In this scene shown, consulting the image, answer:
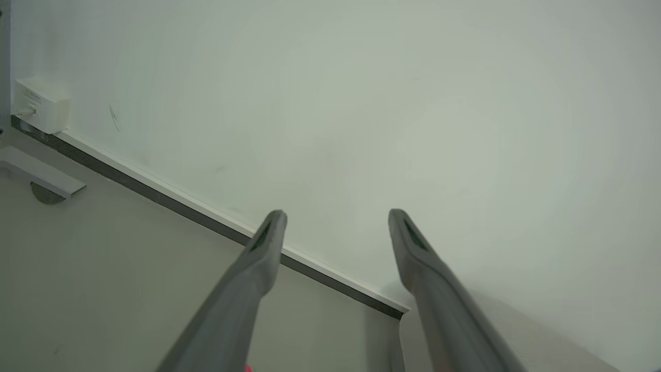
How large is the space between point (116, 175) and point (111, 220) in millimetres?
128

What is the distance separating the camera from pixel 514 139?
1.807ft

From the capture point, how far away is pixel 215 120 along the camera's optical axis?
21.77 inches

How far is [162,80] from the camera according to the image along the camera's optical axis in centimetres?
51.3

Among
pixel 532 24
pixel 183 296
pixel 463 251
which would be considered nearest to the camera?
pixel 532 24

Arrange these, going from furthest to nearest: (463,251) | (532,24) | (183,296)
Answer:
(463,251)
(183,296)
(532,24)

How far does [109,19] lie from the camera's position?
0.457 m

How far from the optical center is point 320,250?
0.738 metres

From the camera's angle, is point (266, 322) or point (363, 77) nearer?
point (363, 77)

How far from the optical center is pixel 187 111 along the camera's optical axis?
544 millimetres

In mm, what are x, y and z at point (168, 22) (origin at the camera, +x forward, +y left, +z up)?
(460, 305, 330)

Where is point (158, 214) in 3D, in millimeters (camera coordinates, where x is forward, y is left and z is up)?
(644, 445, -47)

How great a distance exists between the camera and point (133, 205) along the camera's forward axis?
2.037ft

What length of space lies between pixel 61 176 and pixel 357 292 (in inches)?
31.25

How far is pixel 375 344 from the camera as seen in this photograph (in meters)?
0.743

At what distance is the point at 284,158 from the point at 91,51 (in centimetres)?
44.7

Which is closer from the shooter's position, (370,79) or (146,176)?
(370,79)

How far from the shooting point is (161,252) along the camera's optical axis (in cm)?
58.1

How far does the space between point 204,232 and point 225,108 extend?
0.346 metres

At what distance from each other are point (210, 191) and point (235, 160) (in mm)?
118

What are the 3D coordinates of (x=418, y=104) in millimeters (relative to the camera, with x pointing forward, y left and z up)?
(523, -184, 192)

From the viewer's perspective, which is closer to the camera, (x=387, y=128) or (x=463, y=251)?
(x=387, y=128)

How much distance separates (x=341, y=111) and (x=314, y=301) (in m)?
0.531
